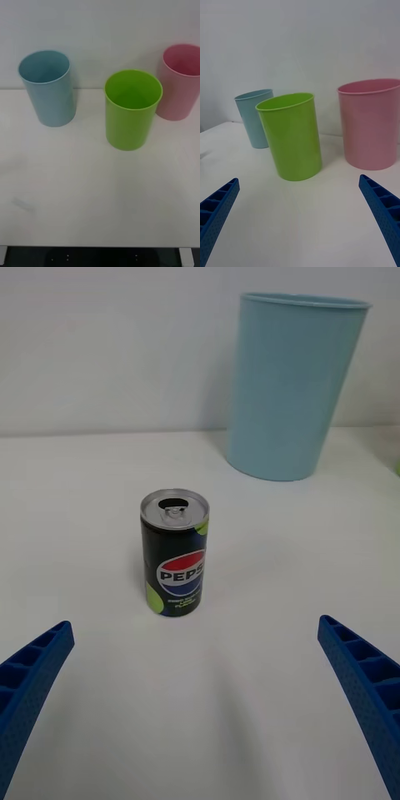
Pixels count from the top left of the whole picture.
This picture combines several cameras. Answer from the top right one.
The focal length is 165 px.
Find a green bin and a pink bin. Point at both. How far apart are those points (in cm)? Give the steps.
Green bin: pixel (293, 136), depth ≈ 40.4 cm
Pink bin: pixel (371, 123), depth ≈ 37.1 cm
Difference across the image ≈ 18.0 cm
Depth difference = 40.4 - 37.1 = 3.3 cm
Distance = sqrt(difference across the image^2 + depth difference^2) = sqrt(18.0^2 + 3.3^2) = 18.3 cm
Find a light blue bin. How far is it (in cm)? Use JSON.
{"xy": [254, 118], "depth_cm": 62.5}
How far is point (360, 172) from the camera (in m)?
0.444
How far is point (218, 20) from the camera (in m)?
0.702
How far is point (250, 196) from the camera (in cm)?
45.2
